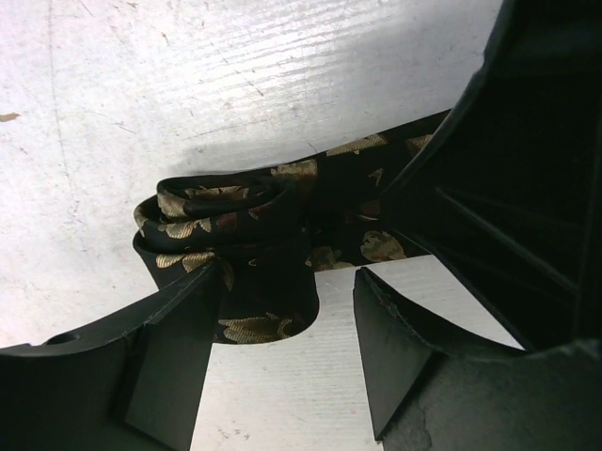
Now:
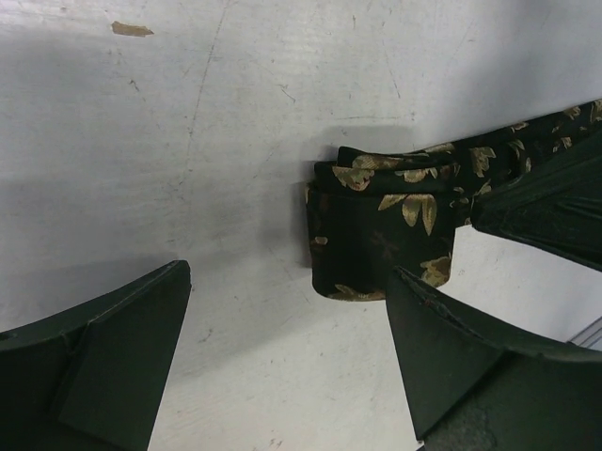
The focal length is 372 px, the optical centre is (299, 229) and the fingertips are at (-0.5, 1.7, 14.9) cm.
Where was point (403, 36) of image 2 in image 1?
[237, 23]
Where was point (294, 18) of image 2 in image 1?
[105, 62]
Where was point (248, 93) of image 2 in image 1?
[94, 137]
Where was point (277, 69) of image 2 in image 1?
[109, 110]
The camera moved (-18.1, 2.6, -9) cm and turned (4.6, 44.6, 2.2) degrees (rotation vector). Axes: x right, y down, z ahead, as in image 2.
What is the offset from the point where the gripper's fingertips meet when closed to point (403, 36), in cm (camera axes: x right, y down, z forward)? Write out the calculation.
In image 1: (237, 23)
Lens distortion: small
Corrected for the turn = (237, 23) rotated by (-4.6, -44.6, -2.2) degrees = (-210, -48)
Parallax in x = -210 - 403 = -613 px
Pixels from centre = -210 - 299 = -509 px
Depth = (focal length * move right - pixels from centre * move ahead) / parallax = (372 * (-18.1) - (-509) * (-9)) / (-613) = (-6733.2 - 4581) / (-613) = -11314.2 / (-613) = 18.5 cm
Right of the camera ≈ 5.3 cm
Down from the camera ≈ -9.8 cm
Offset = (right, down, depth) - fingertips = (5.3, -9.8, 18.5) - (-0.5, 1.7, 14.9) = (5.8, -11.5, 3.6) cm
Between the fingers? no
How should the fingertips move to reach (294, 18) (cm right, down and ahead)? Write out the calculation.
In image 1: (105, 62)
Lens distortion: small
Corrected for the turn = (105, 62) rotated by (-4.6, -44.6, -2.2) degrees = (-810, -132)
Parallax in x = -810 - 294 = -1104 px
Pixels from centre = -810 - 299 = -1109 px
Depth = (focal length * move right - pixels from centre * move ahead) / parallax = (372 * (-18.1) - (-1109) * (-9)) / (-1104) = (-6733.2 - 9981) / (-1104) = -16714.2 / (-1104) = 15.1 cm
Right of the camera = (x - centre x) * depth / focal length = (294 - 299) * 15.1 / 372 = -0.2 cm
Down from the camera = (y - centre y) * depth / focal length = (18 - 229) * 15.1 / 372 = -8.6 cm
Offset = (right, down, depth) - fingertips = (-0.2, -8.6, 15.1) - (-0.5, 1.7, 14.9) = (0.3, -10.3, 0.2) cm
Between the fingers? no
